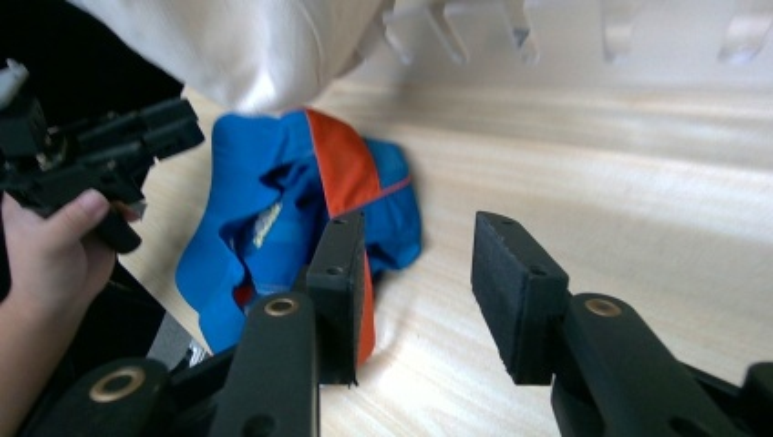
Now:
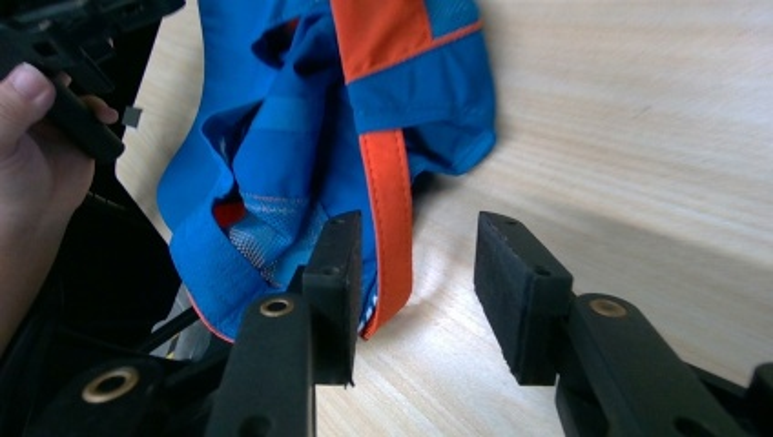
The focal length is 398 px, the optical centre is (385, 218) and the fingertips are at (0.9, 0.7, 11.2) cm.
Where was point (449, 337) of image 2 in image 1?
[405, 378]
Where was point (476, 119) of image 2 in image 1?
[408, 237]
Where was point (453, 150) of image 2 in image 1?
[396, 252]
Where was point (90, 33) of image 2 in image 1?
[138, 166]
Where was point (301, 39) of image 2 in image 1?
[296, 179]
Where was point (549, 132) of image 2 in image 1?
[450, 244]
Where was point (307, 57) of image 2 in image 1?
[303, 196]
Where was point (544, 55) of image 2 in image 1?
[446, 197]
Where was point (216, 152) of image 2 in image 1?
[228, 248]
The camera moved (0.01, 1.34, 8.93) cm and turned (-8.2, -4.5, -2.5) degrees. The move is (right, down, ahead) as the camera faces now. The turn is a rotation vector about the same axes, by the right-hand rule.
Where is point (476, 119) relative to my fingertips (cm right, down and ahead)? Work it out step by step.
Same point in image 1: (408, 237)
Lens distortion: small
Corrected for the turn = (408, 237) rotated by (8.2, 4.5, 2.5) degrees = (440, 182)
Shift in y = 182 − 119 = 63 px
Pixels from centre = 182 − 218 = -36 px
Depth = (focal length × move down − pixels from centre × move ahead) / shift = (398 × 1.34 − (-36) × 8.93) / 63 = (533.32 − (-321.48)) / 63 = 854.8 / 63 = 13.6 cm
Right of the camera = (x − centre x) × depth / focal length = (476 − 385) × 13.6 / 398 = 3.1 cm
Down from the camera = (y − centre y) × depth / focal length = (119 − 218) × 13.6 / 398 = -3.4 cm
From the fingertips = (right, down, depth) − fingertips = (3.1, -3.4, 13.6) − (0.9, 0.7, 11.2) = (2.2, -4.1, 2.4) cm
Between the fingers? no
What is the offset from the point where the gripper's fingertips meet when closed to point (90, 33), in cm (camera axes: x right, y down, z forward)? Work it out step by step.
Same point in image 1: (138, 166)
Lens distortion: small
Corrected for the turn = (138, 166) rotated by (8.2, 4.5, 2.5) degrees = (176, 100)
Shift in x = 176 − 90 = 86 px
Pixels from centre = 176 − 385 = -209 px
Depth = (focal length × move right − pixels from centre × move ahead) / shift = (398 × 0.01 − (-209) × 8.93) / 86 = (3.98 − (-1866.37)) / 86 = 1870.35 / 86 = 21.7 cm
Right of the camera ≈ -16.3 cm
Down from the camera ≈ -10.2 cm
From the fingertips = (right, down, depth) − fingertips = (-16.3, -10.2, 21.7) − (0.9, 0.7, 11.2) = (-17.2, -10.9, 10.5) cm
Between the fingers? no
